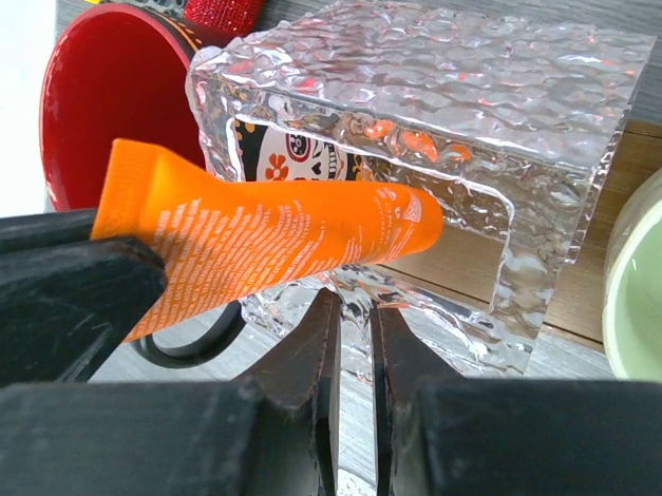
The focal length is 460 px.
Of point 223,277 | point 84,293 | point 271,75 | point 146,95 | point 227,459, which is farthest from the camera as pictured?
point 146,95

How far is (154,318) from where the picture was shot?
9.3 cm

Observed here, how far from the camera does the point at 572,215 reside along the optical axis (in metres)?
0.09

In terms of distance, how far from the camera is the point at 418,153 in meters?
0.10

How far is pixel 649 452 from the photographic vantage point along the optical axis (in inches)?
1.14

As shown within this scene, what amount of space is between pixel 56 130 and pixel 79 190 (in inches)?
1.01

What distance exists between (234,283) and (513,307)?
67mm

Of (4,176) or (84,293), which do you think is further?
(4,176)

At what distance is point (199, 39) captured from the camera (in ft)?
0.50

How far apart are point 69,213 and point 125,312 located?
0.070ft

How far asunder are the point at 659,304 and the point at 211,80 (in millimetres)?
192

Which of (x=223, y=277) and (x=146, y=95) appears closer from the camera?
(x=223, y=277)

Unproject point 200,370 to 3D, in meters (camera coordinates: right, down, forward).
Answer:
(-0.108, 0.102, 0.387)

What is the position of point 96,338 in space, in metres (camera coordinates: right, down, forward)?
(-0.040, 0.015, 0.080)

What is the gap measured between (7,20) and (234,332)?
1.347ft

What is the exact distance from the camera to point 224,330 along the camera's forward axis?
0.804 ft

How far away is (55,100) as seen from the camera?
0.19m

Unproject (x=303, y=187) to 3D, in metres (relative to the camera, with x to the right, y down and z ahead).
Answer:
(-0.006, -0.014, 0.103)

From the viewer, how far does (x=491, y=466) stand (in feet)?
0.10

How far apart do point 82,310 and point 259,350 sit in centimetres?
27.9

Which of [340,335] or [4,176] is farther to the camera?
[4,176]

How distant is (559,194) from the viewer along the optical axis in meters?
0.09

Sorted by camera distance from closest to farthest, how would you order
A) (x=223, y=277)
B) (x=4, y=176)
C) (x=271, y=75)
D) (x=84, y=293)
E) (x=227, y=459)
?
(x=227, y=459), (x=84, y=293), (x=223, y=277), (x=271, y=75), (x=4, y=176)
